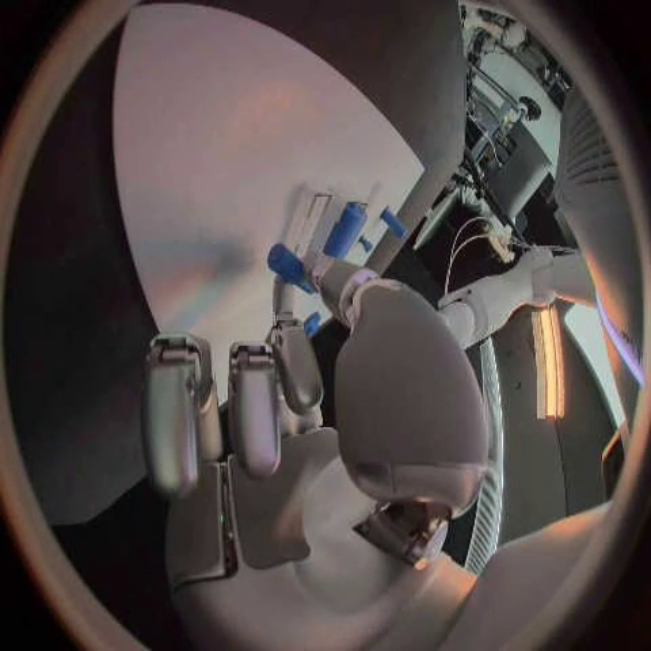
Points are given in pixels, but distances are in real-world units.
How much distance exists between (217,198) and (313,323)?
0.285 meters

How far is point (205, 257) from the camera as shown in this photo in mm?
95

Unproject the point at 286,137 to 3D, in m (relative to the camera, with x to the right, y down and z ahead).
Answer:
(-0.018, -0.083, 0.080)

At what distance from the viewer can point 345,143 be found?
110 millimetres

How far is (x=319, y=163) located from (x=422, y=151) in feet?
0.693

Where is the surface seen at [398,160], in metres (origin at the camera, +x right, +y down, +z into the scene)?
(0.094, -0.158, 0.174)

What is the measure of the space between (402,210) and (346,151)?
0.892 feet

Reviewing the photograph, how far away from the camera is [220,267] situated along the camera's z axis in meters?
0.110

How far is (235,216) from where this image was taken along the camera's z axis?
0.306 ft

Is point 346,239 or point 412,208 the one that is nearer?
point 346,239

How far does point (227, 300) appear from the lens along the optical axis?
0.137 m

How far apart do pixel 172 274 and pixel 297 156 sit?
0.093 metres

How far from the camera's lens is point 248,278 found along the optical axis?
0.142 m

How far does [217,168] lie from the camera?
0.067 meters

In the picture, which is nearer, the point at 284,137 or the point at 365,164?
the point at 284,137

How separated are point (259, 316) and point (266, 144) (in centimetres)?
14.3

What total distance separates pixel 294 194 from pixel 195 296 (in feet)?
0.293

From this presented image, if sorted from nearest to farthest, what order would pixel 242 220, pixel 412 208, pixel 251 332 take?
pixel 242 220 < pixel 251 332 < pixel 412 208

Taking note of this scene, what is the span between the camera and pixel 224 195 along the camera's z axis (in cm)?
7.9

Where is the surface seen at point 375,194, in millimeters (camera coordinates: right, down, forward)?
(67, -126, 194)

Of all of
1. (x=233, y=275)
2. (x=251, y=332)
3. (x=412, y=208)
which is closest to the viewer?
(x=233, y=275)

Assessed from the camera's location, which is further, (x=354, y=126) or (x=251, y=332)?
(x=251, y=332)

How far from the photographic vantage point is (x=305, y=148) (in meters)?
0.094
